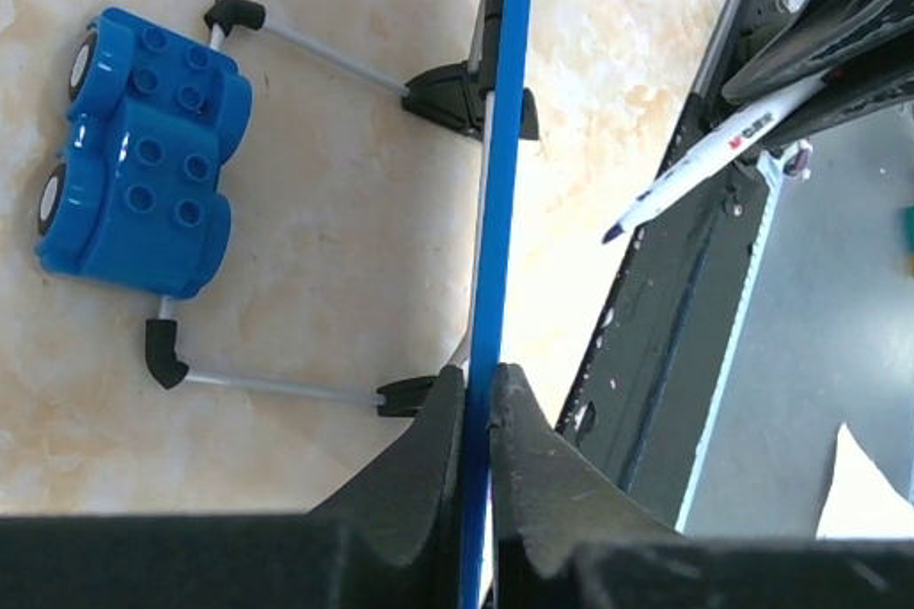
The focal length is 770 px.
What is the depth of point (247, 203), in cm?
31.0
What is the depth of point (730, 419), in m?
0.537
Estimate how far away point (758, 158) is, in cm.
60.5
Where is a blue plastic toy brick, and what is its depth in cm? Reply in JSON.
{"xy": [137, 217], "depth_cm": 23.9}
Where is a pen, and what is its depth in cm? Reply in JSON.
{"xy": [748, 125], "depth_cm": 22.1}
